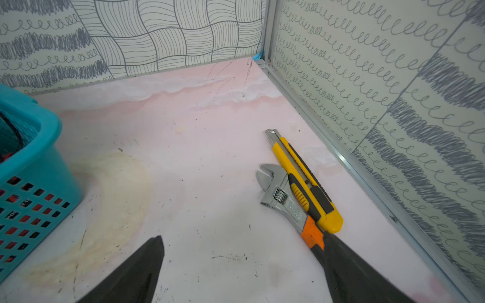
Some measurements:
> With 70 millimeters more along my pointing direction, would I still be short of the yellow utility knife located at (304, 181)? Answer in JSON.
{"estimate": true}
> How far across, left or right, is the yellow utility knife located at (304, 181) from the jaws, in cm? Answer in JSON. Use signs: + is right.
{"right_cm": 8.4}
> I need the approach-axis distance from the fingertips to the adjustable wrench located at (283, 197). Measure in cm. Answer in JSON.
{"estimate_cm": 10.6}
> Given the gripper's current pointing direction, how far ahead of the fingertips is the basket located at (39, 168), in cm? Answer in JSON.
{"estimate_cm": 6.1}
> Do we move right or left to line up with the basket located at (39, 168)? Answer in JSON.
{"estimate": "left"}
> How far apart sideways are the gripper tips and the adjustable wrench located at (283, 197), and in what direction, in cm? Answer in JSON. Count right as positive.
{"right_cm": 5.4}
